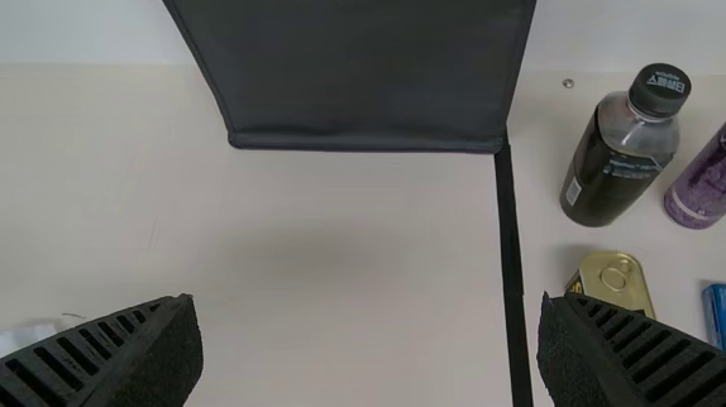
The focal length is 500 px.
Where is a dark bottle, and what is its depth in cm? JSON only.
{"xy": [630, 138], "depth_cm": 39.5}
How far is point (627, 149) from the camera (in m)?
0.40
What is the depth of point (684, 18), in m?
0.53
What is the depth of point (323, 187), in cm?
52.0
